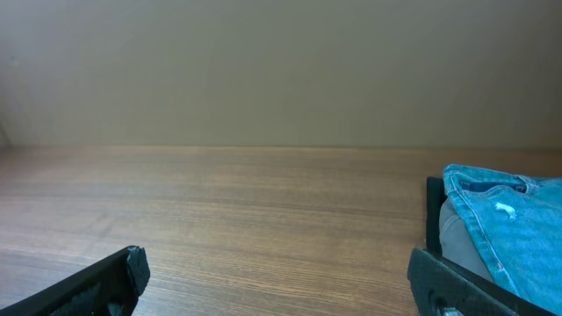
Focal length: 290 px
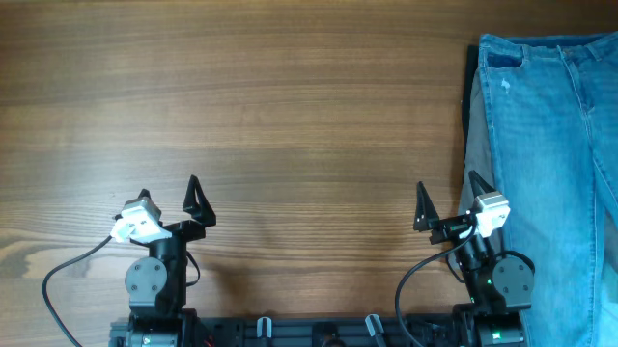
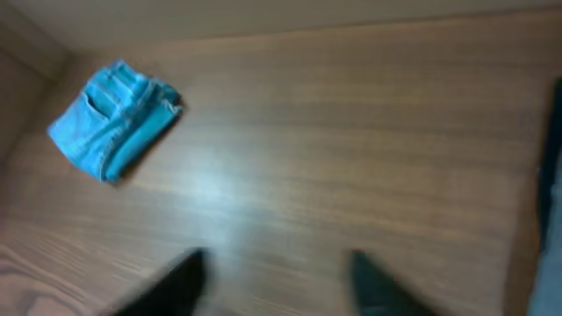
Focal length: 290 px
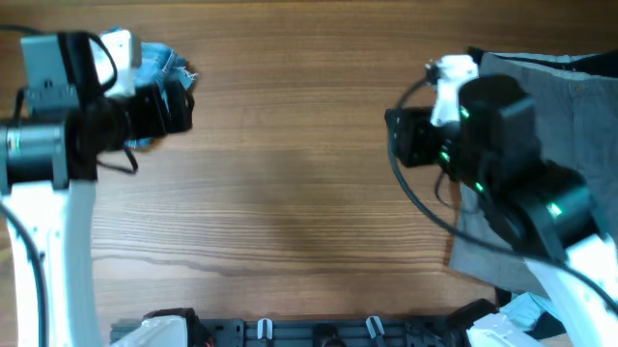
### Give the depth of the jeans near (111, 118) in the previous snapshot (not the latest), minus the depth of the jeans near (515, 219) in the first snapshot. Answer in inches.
9.8 inches

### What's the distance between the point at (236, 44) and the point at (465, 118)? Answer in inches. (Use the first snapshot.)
approximately 18.4 inches

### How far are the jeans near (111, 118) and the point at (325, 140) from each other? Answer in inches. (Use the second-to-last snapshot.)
approximately 16.5 inches

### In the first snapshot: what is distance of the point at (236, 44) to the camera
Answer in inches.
approximately 22.3 inches

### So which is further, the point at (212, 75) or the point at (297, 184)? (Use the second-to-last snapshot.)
the point at (212, 75)

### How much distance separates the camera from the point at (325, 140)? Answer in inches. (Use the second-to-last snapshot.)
approximately 18.7 inches

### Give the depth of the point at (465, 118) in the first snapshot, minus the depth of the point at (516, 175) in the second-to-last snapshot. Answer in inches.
6.7 inches

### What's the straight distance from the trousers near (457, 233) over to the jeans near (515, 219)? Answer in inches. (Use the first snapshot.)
approximately 2.7 inches

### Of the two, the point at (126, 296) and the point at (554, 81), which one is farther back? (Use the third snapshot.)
the point at (126, 296)

